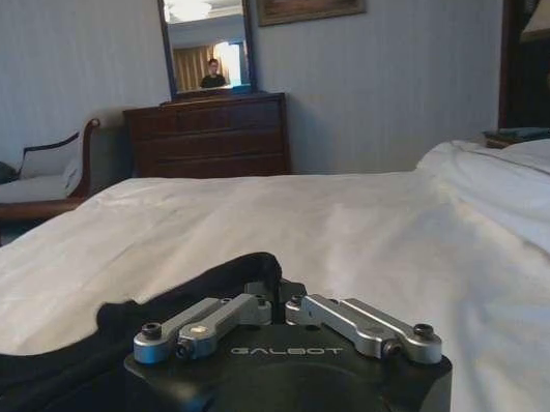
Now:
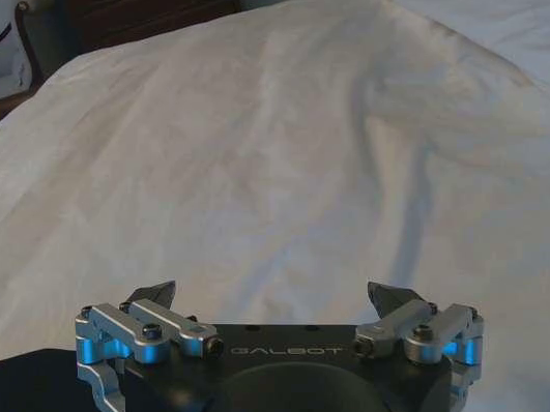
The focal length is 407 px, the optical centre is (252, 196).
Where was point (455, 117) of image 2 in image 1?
out of view
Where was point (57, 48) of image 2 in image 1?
[111, 162]
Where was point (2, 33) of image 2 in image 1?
[68, 139]
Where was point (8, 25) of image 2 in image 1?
[76, 133]
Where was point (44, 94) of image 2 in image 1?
[85, 211]
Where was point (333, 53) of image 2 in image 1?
[414, 253]
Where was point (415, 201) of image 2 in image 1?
out of view
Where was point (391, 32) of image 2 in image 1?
[472, 239]
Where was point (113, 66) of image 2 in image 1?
[163, 200]
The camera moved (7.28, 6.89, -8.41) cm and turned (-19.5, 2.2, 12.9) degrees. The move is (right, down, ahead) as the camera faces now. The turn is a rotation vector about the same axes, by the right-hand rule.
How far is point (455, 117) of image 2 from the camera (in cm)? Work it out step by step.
In image 1: out of view, so can't triangulate
Depth by eye ≈ 47.7 cm
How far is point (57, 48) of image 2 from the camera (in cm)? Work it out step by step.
In image 1: (111, 162)
Lens distortion: small
Without the rotation = (111, 162) rotated by (19.5, -2.2, -12.9) degrees = (60, 51)
Shift in x = 60 - 57 = 3 px, too small to triangulate
Depth by eye ≈ 283.4 cm
